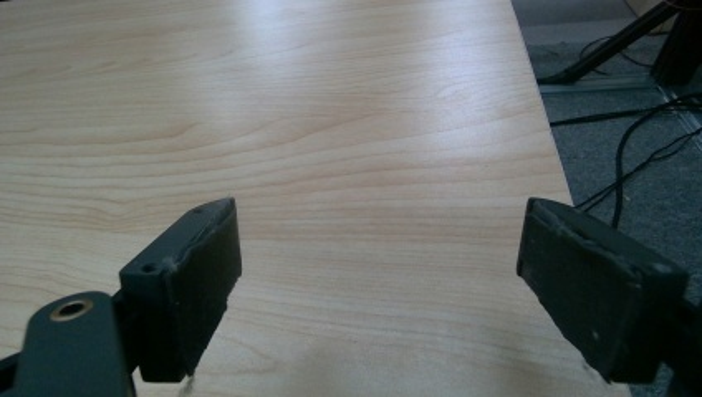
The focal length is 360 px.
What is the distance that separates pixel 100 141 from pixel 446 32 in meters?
0.243

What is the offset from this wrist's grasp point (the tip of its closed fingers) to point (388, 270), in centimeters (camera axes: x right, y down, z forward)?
(0.5, 2.0, 2.2)

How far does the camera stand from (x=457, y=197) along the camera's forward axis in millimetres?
152

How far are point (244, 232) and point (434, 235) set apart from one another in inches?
3.22

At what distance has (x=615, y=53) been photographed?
3.583 feet

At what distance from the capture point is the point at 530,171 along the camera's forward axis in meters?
0.156

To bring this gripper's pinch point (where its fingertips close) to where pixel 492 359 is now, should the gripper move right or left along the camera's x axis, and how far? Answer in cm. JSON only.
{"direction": "right", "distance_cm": 3.4}

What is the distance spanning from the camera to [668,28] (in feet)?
3.850

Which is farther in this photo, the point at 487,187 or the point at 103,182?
the point at 103,182

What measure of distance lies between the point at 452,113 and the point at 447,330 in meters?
0.116

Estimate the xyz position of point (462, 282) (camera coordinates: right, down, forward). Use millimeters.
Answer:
(39, 30, 126)

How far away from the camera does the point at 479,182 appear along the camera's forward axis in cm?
15.5

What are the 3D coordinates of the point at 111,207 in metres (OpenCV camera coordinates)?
(-0.123, 0.005, 0.185)

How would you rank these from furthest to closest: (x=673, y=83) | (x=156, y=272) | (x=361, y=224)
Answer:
(x=673, y=83) → (x=361, y=224) → (x=156, y=272)

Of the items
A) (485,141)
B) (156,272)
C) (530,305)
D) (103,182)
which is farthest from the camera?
(103,182)

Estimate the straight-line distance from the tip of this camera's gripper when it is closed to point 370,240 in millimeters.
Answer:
34

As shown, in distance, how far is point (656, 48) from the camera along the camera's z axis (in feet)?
3.836

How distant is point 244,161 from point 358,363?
0.399 ft

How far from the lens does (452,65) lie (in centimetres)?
22.1

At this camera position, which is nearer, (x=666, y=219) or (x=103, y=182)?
(x=103, y=182)

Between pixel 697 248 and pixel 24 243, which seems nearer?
pixel 24 243

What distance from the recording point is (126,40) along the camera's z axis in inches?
13.88

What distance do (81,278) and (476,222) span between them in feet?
0.555

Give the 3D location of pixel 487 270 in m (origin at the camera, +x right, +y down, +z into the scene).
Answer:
(0.049, 0.026, 0.128)

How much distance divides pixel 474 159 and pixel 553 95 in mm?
1185

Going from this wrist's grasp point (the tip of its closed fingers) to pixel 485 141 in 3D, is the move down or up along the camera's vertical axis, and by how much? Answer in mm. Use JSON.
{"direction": "up", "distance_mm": 34}

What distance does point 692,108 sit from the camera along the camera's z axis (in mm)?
1003
